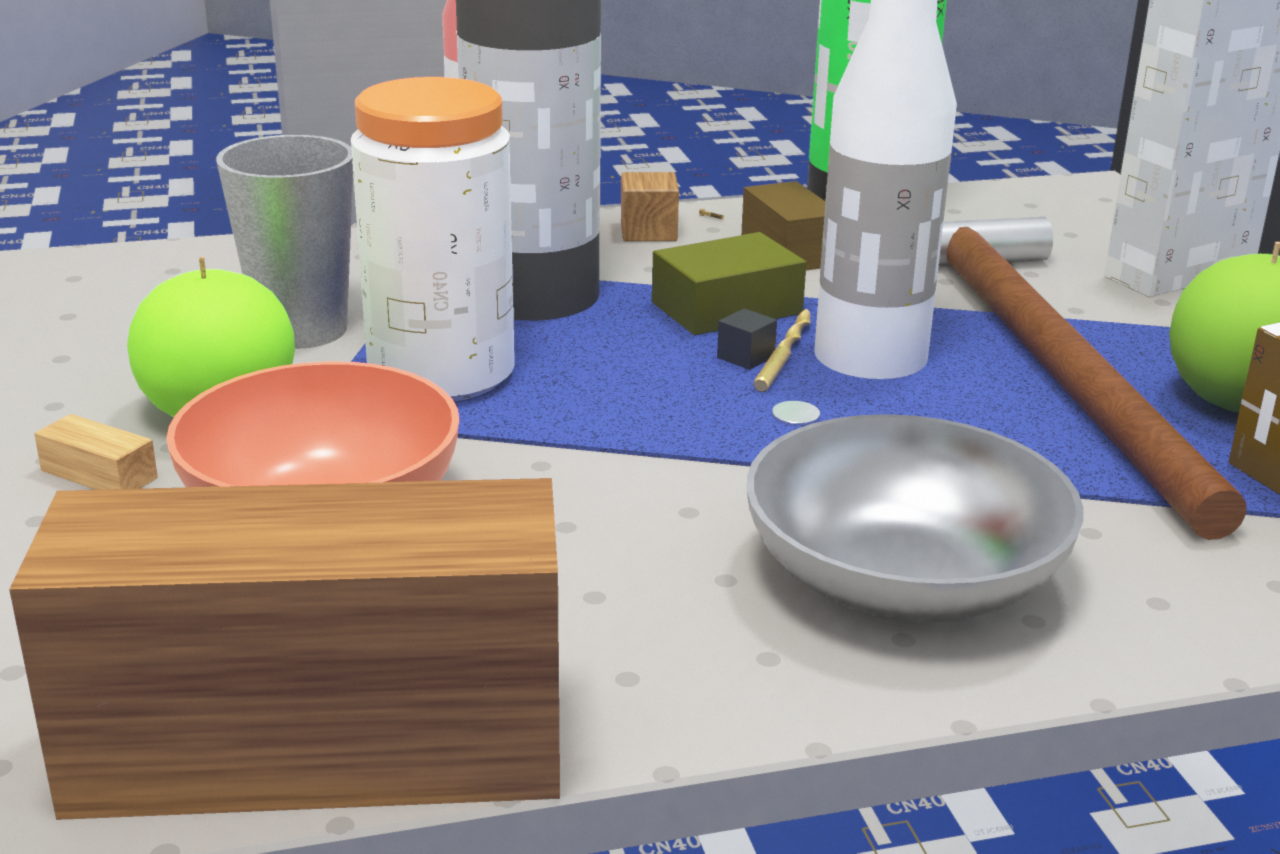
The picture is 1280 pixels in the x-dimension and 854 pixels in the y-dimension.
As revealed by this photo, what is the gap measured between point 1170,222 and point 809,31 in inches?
124.24

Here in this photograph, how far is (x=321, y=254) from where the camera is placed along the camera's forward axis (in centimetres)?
81.7

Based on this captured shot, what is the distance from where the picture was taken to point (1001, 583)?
58.5cm

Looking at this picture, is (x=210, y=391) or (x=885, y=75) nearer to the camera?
(x=210, y=391)

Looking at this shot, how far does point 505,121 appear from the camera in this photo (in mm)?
821

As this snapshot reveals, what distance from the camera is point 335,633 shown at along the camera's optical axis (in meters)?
0.493

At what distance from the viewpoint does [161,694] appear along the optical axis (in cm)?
49.9

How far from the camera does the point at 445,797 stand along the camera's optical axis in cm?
52.8

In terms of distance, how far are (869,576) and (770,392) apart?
22.8 centimetres

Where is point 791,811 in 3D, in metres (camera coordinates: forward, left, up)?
(0.560, -0.054, -0.136)

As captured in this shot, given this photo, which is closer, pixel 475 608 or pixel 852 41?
pixel 475 608

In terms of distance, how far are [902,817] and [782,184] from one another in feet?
2.910

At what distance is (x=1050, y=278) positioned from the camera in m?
0.946

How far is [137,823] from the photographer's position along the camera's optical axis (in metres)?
0.518

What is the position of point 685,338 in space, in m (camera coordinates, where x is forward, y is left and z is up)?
(0.855, -0.025, 0.048)

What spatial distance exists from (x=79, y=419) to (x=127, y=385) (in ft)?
0.260

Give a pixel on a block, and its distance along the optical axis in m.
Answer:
(786, 218), 0.933 m
